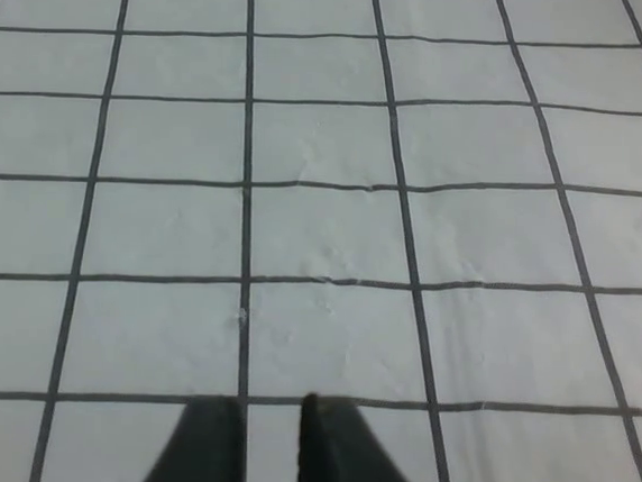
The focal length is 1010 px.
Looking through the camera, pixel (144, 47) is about 36.1 centimetres away.
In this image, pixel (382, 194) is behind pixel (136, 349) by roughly 4.8 centimetres.
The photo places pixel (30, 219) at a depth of 29.9 centimetres.
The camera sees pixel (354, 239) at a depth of 30.4 centimetres.
